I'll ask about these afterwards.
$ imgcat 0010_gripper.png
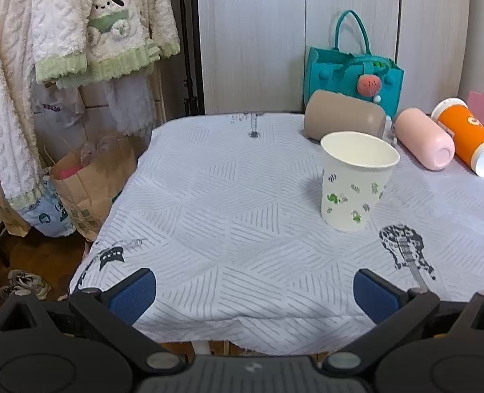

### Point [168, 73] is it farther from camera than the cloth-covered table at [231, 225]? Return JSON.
{"result": true}

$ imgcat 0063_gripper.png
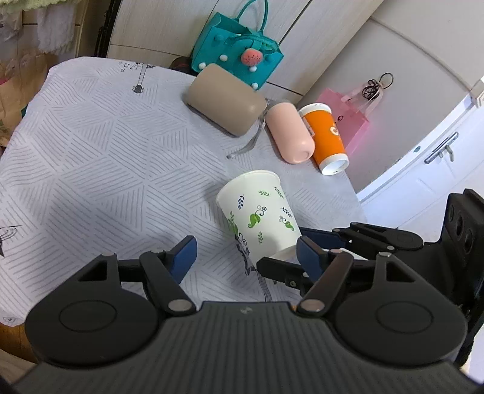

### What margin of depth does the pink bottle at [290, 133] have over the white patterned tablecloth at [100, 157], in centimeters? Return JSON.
{"result_cm": 15}

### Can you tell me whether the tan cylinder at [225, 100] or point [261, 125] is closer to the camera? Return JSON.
{"result": "tan cylinder at [225, 100]"}

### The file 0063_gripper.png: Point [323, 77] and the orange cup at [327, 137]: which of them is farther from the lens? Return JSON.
{"result": "point [323, 77]"}

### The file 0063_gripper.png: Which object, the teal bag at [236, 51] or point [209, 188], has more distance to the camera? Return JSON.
{"result": "teal bag at [236, 51]"}

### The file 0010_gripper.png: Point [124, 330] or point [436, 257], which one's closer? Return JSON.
{"result": "point [124, 330]"}

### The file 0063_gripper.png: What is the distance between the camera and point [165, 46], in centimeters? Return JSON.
{"result_cm": 74}

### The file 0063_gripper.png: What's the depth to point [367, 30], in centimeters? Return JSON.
{"result_cm": 84}

